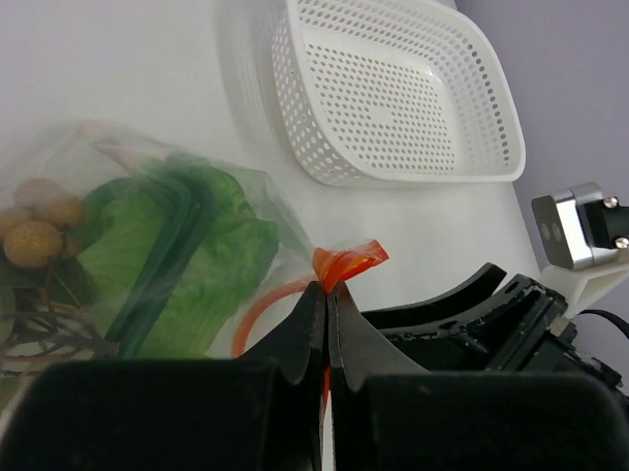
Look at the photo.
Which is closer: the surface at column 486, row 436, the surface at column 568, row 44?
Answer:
The surface at column 486, row 436 is closest.
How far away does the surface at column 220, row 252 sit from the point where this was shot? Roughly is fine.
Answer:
I'd estimate 35 cm.
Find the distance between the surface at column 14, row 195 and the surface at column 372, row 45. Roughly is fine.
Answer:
Roughly 44 cm in a straight line.
